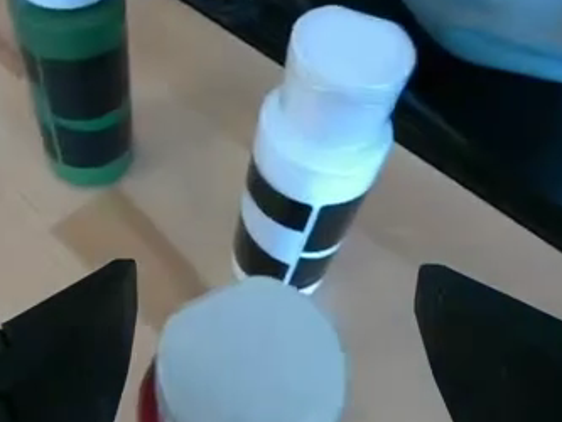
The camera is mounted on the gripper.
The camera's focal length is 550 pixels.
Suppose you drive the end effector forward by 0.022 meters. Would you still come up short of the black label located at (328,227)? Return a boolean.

True

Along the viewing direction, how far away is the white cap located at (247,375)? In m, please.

0.074 meters.

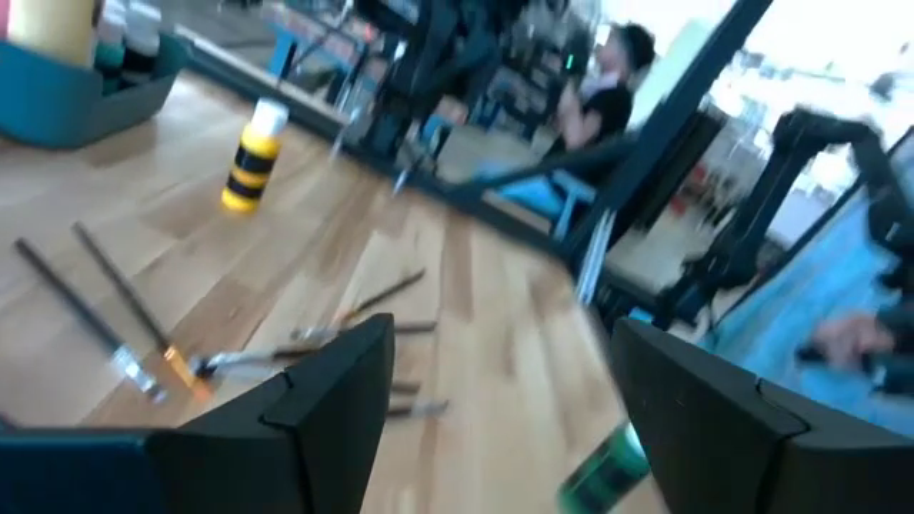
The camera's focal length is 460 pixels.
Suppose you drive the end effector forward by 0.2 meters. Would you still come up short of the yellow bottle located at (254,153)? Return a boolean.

True

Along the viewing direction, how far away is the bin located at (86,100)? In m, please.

0.355 meters.

